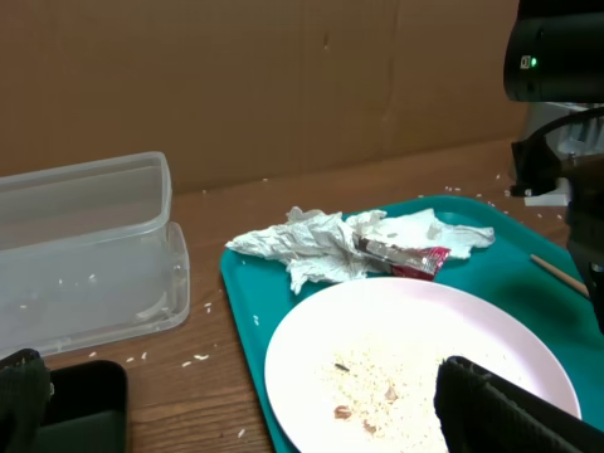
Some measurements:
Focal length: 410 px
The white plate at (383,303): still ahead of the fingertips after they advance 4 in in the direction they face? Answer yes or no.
Yes.
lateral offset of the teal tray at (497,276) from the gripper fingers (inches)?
9.0 in to the right, roughly.
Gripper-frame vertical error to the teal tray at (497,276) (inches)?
The TCP, moving up or down in the end effector's frame to center on the teal tray at (497,276), needs to go 5.0 in down.
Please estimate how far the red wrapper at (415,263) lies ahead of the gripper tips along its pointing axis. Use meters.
Looks like 0.223 m.
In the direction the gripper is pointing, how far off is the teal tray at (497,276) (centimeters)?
23.9 cm ahead.
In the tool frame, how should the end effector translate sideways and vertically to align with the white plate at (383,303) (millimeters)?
The gripper should go 113 mm to the right and 128 mm down.
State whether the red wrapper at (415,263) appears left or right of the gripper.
My answer: right.
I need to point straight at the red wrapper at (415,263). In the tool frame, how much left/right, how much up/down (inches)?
The sideways and vertical offset from the gripper's axis to the red wrapper at (415,263) is 5.7 in to the right and 4.1 in down.
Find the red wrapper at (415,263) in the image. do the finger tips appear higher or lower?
In the image, the finger tips appear lower than the red wrapper at (415,263).
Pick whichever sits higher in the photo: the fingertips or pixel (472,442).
The fingertips are higher in the photo.
